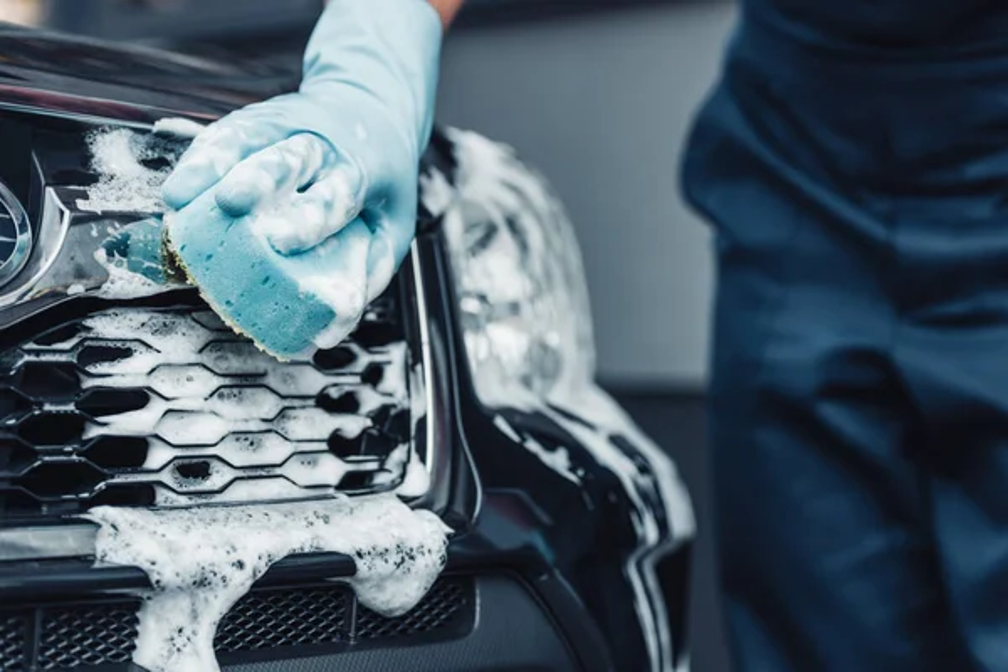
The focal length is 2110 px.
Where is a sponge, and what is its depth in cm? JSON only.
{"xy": [273, 276], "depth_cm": 116.1}
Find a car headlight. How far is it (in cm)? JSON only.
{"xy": [514, 274], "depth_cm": 148.6}
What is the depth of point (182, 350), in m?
1.22
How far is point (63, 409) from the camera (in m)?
1.18
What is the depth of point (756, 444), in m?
1.50
